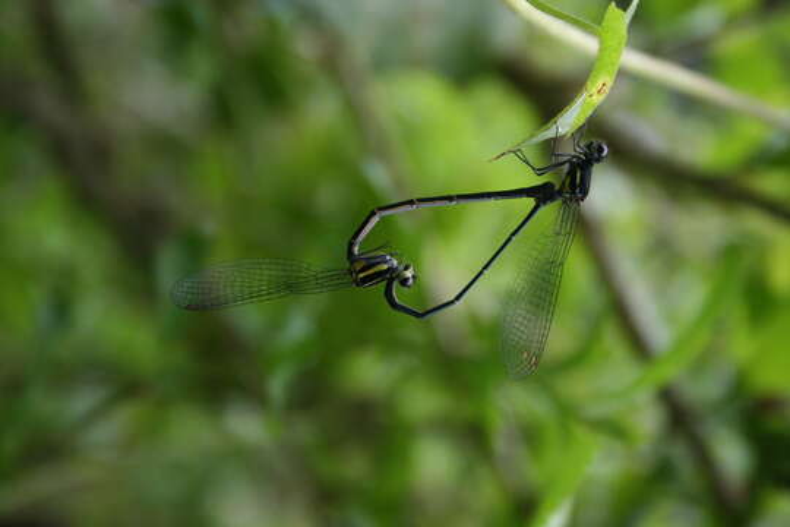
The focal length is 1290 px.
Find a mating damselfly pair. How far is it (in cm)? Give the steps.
Pixel: (403, 274)
Edges: (174, 300), (572, 239)
Size in the image = sqrt((572 - 174)^2 + (300 - 239)^2) = 403 px
True size ≈ 4.8 cm
Distance from the camera = focal length * true size / size in the image = 1290 * 4.8 / 403 = 15.4 cm
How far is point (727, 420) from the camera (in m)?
0.17
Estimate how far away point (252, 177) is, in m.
0.20
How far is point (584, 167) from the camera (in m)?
0.15
